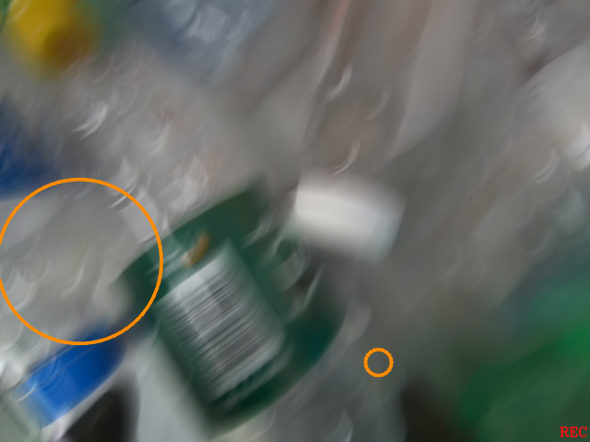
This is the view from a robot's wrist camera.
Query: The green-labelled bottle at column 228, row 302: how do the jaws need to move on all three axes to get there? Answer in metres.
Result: left by 0.010, up by 0.022 and forward by 0.014
